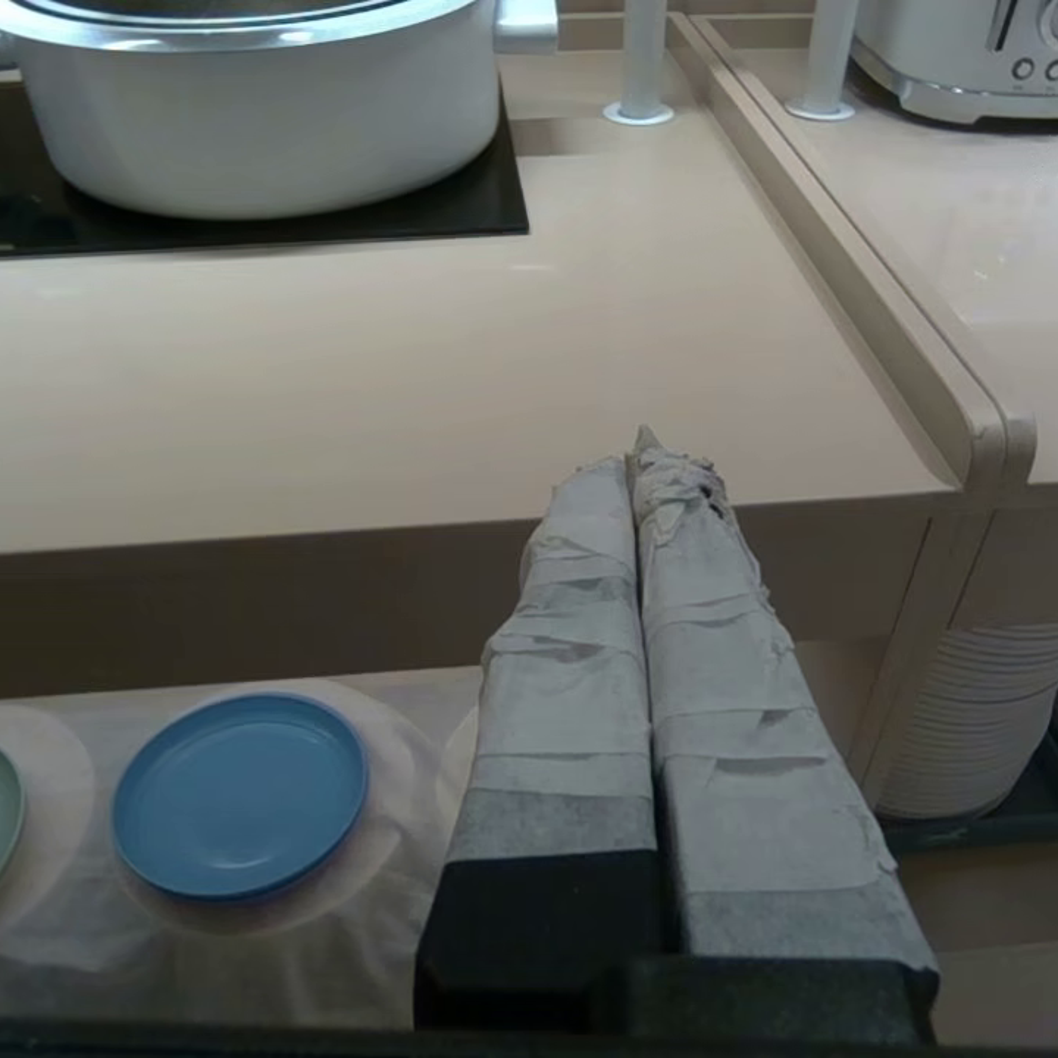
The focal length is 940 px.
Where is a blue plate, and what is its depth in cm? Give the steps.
Location: (238, 798)
Endpoints: (115, 797), (365, 797)
Size in the image = 365 - 115 = 250 px
Physical size ~ 19.1 cm
Depth = focal length * physical size / size in the image = 940 * 19.1 / 250 = 71.8 cm
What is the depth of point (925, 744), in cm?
69.7
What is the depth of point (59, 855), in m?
0.71
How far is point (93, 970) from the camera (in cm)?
66.5
